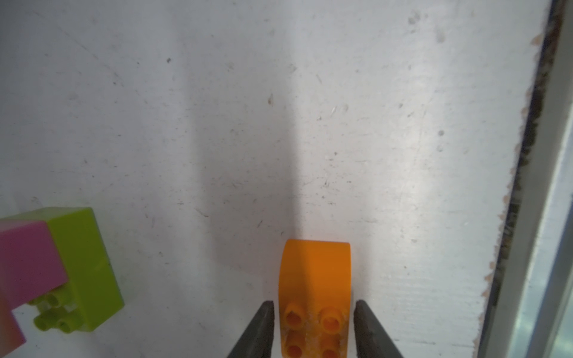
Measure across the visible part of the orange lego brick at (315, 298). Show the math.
Physical size ≈ 2.9 cm
Edge pixels: (278, 298), (350, 298)
Size in the image = 350 - 278 = 72 px
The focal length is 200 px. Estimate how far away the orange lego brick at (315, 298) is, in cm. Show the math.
Depth = focal length × physical size / size in the image = 200 × 2.9 / 72 = 8.1 cm
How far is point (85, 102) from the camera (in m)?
0.10
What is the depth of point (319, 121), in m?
0.08
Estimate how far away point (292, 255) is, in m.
0.09
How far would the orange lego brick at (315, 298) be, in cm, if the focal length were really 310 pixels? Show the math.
Depth = focal length × physical size / size in the image = 310 × 2.9 / 72 = 12.5 cm
